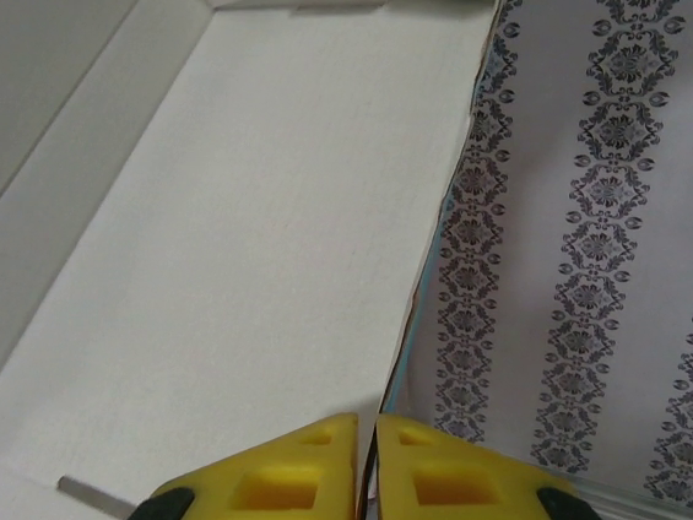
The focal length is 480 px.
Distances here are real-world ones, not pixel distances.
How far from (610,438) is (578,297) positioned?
0.197 m

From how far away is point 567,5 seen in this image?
1.357ft

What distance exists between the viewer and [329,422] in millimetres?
85

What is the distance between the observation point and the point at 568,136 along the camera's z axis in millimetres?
458

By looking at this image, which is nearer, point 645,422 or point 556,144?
point 556,144

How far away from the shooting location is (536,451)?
631 millimetres

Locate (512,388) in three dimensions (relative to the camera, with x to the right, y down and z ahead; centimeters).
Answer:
(21.1, 16.3, 60.7)

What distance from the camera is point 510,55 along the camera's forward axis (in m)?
0.450

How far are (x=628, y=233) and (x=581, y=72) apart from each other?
6.50 inches

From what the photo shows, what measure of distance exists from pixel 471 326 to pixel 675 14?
0.375 m

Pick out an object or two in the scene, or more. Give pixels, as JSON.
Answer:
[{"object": "white inner panel", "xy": [254, 201]}]

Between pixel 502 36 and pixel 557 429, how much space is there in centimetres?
47.2

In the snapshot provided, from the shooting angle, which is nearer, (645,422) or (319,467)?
(319,467)

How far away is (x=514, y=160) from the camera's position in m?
0.490

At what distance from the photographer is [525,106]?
18.26 inches

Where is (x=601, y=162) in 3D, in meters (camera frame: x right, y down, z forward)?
(0.247, -0.094, 0.455)

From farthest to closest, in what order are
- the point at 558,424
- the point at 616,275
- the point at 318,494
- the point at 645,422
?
1. the point at 558,424
2. the point at 645,422
3. the point at 616,275
4. the point at 318,494

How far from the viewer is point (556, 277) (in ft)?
1.716
